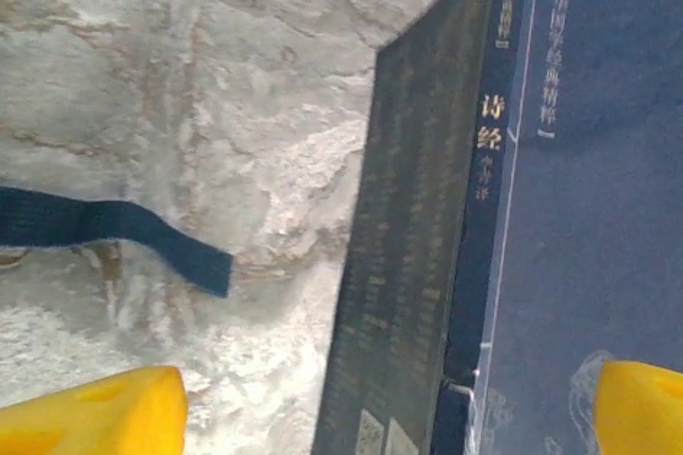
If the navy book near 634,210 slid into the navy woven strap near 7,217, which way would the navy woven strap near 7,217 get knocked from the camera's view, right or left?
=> left
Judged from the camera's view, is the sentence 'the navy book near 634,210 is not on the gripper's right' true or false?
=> false
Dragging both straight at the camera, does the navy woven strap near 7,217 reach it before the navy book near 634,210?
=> no
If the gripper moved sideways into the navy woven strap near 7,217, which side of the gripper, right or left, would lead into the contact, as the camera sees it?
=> left
